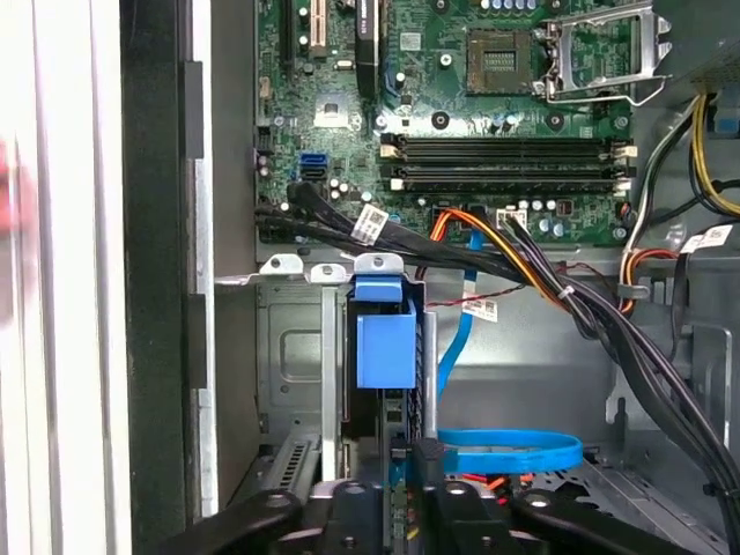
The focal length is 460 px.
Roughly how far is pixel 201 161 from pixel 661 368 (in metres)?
0.225

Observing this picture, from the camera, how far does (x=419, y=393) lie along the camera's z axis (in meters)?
0.174

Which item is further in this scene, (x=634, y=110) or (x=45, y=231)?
(x=634, y=110)

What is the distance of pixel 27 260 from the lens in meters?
0.142

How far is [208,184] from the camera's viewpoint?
0.152 m

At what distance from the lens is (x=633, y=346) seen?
21.9 cm

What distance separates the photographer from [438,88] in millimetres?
299

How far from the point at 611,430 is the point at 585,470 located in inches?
1.70

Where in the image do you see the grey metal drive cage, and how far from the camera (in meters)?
[295, 370], 0.318 meters

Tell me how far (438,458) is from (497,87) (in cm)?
25.2

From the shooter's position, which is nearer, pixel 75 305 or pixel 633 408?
pixel 75 305

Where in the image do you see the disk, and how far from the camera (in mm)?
(385, 348), 163 mm

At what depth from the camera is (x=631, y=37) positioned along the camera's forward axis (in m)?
0.288

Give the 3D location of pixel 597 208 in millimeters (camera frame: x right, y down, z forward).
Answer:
(152, -49, 301)

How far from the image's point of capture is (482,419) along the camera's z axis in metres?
0.325

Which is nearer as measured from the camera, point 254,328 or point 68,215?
point 68,215

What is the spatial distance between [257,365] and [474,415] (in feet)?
0.514

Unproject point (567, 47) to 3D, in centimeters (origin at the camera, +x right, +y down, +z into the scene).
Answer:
(12.9, -15.1, 29.2)

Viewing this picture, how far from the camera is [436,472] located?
0.410 feet
